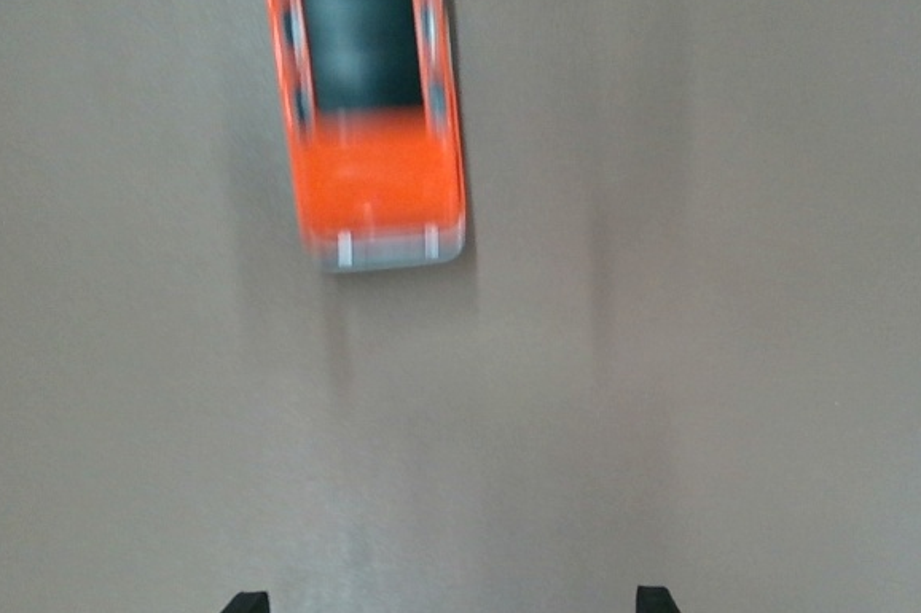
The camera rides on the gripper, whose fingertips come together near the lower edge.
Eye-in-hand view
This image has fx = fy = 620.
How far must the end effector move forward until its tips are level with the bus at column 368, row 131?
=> 0.023 m
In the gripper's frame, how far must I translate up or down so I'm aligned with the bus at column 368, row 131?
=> Up by 0.129 m
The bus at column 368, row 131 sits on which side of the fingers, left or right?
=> Left
